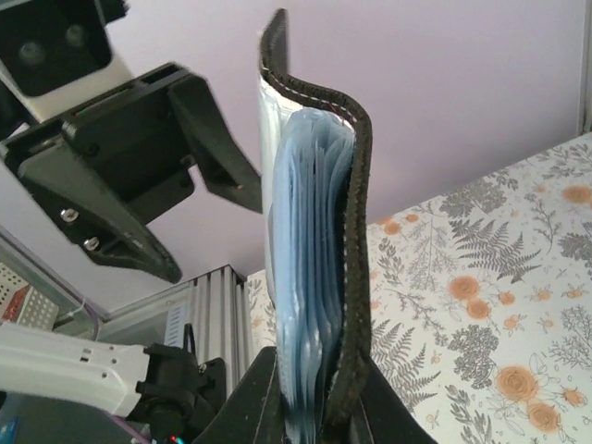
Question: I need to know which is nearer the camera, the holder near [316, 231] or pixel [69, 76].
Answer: The holder near [316, 231] sits closer.

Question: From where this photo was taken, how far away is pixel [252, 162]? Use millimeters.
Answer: 661 mm.

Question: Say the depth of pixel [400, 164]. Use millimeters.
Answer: Its depth is about 703 mm.

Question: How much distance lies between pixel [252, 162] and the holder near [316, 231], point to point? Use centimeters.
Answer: Around 59.7 cm, point to point.

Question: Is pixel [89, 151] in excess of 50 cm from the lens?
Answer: No

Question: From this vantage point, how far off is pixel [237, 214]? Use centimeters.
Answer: Approximately 72.3 cm.

